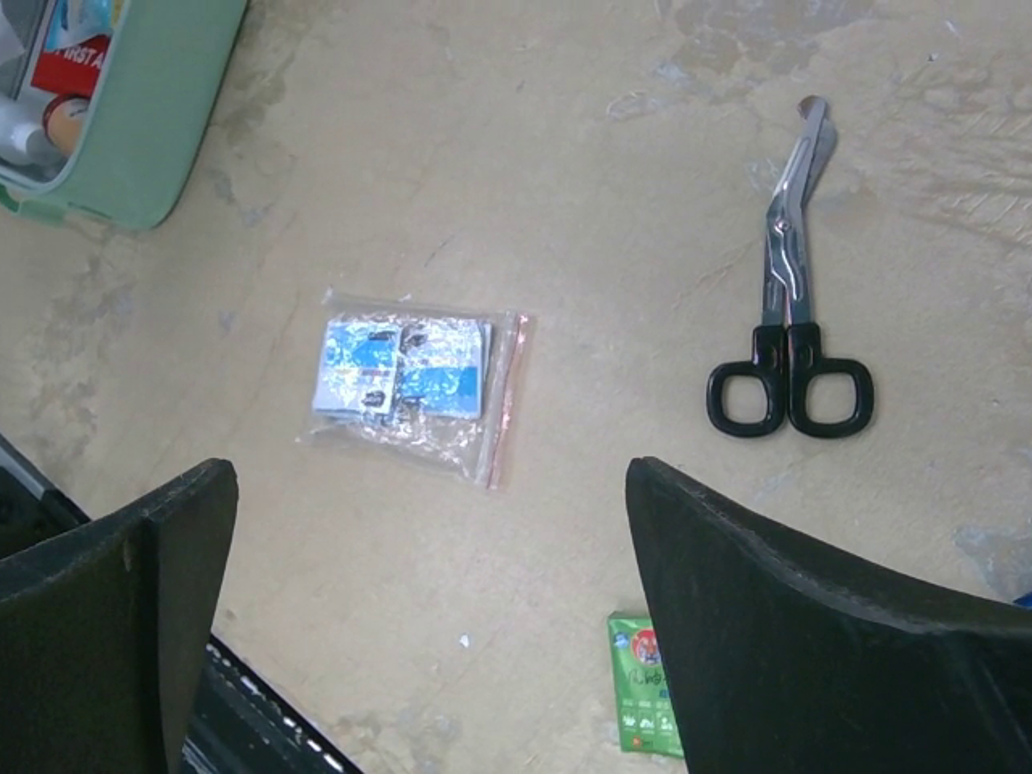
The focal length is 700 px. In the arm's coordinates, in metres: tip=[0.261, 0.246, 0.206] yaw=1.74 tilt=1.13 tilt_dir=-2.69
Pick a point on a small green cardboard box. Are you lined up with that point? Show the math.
Small green cardboard box: pixel (649, 734)
Going straight down, the gripper lands at: (653, 489)
Error right in the image ≈ -0.002 m
Error up in the image ≈ -0.101 m
Image right, in the arm's axes = (cos(yaw), sin(yaw)) = (cos(1.74), sin(1.74)) = (-0.168, 0.986)
Image up, in the arm's axes = (-sin(yaw), cos(yaw)) = (-0.986, -0.168)
Move = error right · image right + error up · image up = -0.002 · (-0.168, 0.986) + (-0.101) · (-0.986, -0.168) = (0.100, 0.015) m
Target = tip + move = (0.261, 0.246) + (0.100, 0.015) = (0.361, 0.261) m
Length of the move = √(0.100² + 0.015²) = 0.101 m
Lined up (within 0.02 m)? 0.101 ≥ 0.02, so no
